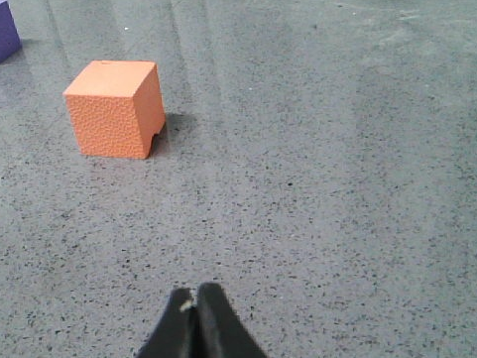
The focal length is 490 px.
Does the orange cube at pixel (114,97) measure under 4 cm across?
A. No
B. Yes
A. No
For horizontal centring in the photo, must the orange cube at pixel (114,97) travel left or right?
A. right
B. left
A. right
